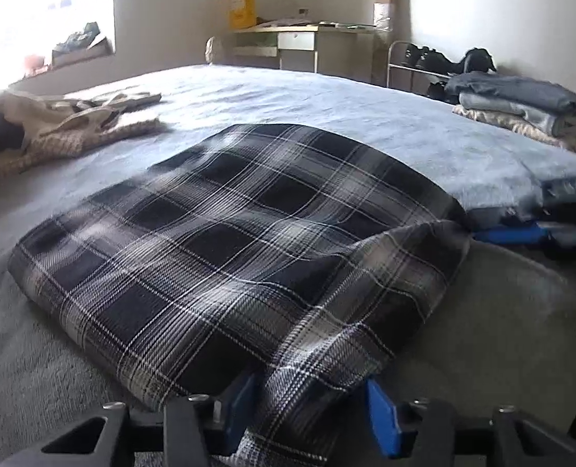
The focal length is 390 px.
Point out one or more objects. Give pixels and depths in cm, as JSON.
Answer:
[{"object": "shoe rack", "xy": [415, 61], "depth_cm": 166.9}, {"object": "desk", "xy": [296, 40], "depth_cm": 187.5}, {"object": "black-and-white plaid cloth", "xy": [228, 248], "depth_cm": 22.1}]

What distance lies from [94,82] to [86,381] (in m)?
2.33

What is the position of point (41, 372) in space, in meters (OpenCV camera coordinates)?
(-0.138, 0.071, 0.173)

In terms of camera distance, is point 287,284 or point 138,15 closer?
point 287,284

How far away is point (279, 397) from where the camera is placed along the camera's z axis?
14.1 cm

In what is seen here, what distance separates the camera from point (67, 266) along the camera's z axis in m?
0.21

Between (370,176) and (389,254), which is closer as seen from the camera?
(389,254)

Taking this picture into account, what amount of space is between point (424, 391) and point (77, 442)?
150 millimetres

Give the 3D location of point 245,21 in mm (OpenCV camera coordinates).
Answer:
(-273, -1319, 2129)

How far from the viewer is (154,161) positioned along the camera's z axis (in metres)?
0.46

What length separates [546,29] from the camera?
126.4 cm

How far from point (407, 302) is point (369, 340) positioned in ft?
0.12

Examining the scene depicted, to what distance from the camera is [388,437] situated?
94 millimetres

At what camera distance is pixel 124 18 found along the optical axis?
1.93 metres

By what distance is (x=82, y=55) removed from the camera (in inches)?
76.65

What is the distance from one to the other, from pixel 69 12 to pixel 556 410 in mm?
3069

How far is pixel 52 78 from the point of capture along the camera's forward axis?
1856mm

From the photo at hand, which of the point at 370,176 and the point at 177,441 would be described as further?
the point at 370,176
